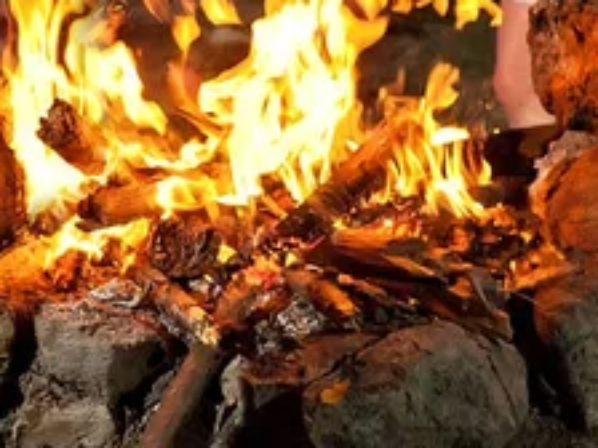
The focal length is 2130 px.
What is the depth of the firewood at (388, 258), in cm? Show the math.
Edges: (316, 253), (440, 267)
Actual span ≈ 24.9 cm
Span in pixels = sqrt((440 - 316)^2 + (267 - 253)^2) = 125 px
Depth = focal length * actual span / span in pixels = 2130 * 24.9 / 125 = 424.3 cm
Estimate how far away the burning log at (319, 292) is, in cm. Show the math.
Edges: (288, 271), (358, 315)
Actual span ≈ 16.3 cm
Span in pixels = sqrt((358 - 288)^2 + (315 - 271)^2) = 83 px
Depth = focal length * actual span / span in pixels = 2130 * 16.3 / 83 = 418.3 cm
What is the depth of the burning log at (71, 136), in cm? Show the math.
Edges: (54, 100), (98, 173)
Actual span ≈ 18.5 cm
Span in pixels = sqrt((98 - 54)^2 + (173 - 100)^2) = 85 px
Depth = focal length * actual span / span in pixels = 2130 * 18.5 / 85 = 463.6 cm
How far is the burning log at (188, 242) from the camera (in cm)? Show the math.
Edges: (147, 248), (220, 248)
Actual span ≈ 15.1 cm
Span in pixels = 220 - 147 = 73 px
Depth = focal length * actual span / span in pixels = 2130 * 15.1 / 73 = 440.6 cm
